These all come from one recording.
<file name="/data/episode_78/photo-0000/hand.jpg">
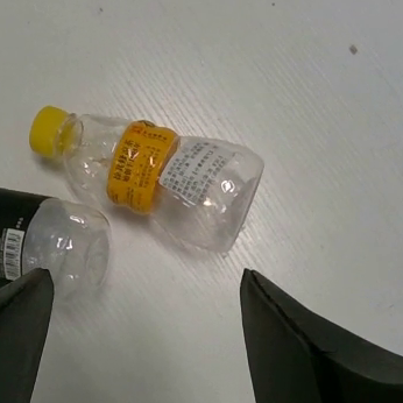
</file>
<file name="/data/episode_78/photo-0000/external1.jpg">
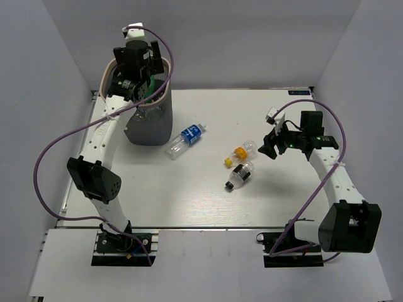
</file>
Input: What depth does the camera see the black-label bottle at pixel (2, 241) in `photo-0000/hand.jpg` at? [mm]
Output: 245 mm
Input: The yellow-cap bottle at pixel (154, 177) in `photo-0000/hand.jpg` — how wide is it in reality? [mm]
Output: 52 mm
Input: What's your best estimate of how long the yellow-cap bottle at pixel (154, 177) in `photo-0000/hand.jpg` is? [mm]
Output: 142 mm
